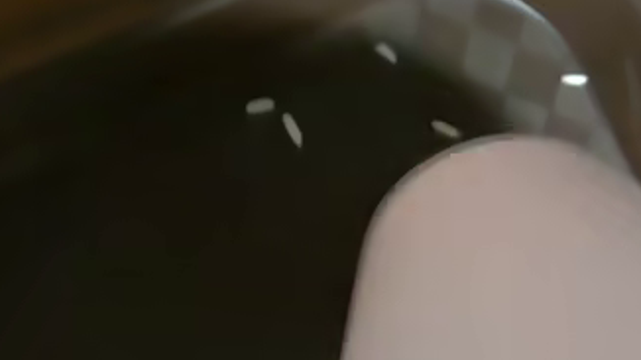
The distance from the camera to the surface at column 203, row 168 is fourteen centimetres.
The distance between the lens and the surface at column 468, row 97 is fifteen centimetres.
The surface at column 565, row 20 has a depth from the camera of sixteen centimetres.
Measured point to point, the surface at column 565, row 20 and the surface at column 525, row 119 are three centimetres apart.
